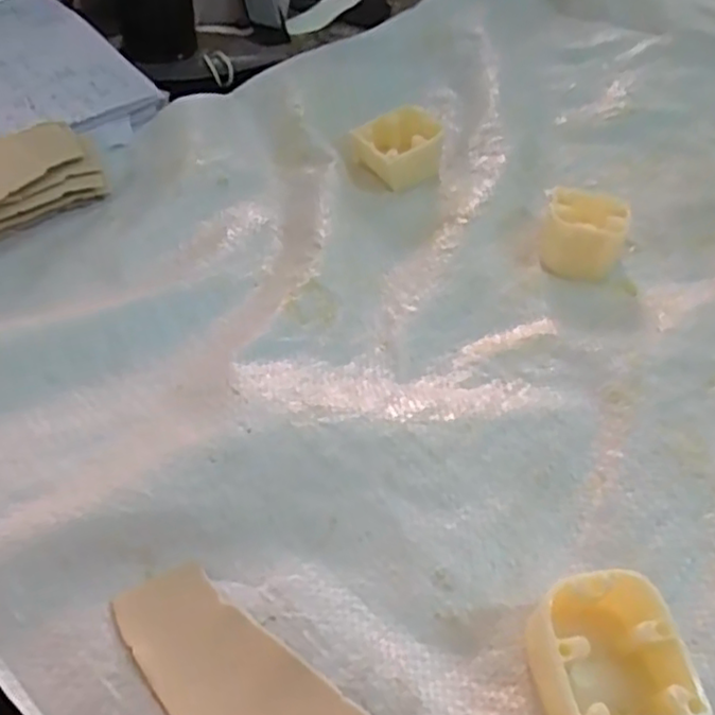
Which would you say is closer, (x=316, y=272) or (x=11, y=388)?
(x=11, y=388)

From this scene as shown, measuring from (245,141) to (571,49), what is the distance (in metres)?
0.350

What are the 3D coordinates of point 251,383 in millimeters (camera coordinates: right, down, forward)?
(-52, 13, 354)

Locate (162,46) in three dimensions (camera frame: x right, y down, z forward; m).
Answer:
(-0.187, -0.299, 0.688)

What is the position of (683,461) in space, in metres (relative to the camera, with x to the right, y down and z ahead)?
(0.156, 0.050, 0.344)

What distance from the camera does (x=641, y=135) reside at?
0.586 metres

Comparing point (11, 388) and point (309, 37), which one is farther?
point (309, 37)

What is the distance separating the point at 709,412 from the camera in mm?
373

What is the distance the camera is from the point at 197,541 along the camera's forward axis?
306mm

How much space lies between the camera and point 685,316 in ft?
1.388

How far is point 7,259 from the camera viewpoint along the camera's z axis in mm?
427

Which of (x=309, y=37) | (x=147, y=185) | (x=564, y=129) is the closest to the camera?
(x=147, y=185)

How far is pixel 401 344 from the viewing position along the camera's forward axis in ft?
1.311

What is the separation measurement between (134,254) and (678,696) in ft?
1.177

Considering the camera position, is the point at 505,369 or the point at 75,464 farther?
the point at 505,369

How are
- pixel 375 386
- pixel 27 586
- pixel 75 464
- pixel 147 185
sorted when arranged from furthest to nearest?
pixel 147 185
pixel 375 386
pixel 75 464
pixel 27 586

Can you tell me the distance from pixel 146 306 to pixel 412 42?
1.350ft

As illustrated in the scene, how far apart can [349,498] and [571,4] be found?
2.076ft

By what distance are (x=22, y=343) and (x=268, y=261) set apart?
148mm

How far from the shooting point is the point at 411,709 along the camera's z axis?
10.58 inches

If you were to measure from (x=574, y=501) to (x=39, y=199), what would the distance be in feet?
1.180

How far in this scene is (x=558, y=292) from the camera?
0.448m

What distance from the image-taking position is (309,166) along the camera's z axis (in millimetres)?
511
